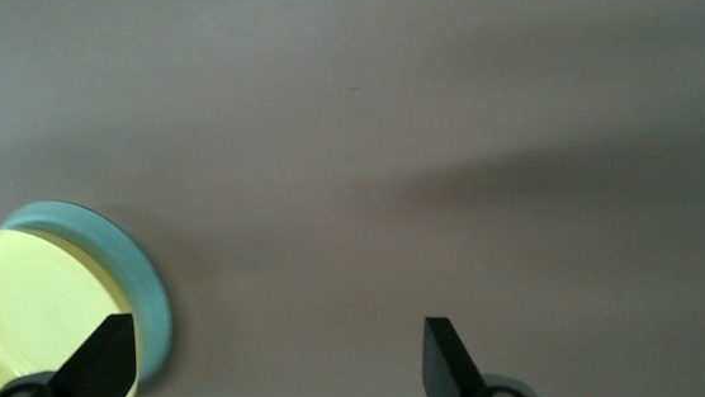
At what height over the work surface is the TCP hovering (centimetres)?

16.7 cm

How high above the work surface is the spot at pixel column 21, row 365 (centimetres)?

1.7 cm

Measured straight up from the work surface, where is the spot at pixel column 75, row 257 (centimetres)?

2.9 cm

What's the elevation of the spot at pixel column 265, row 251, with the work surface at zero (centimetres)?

0.0 cm

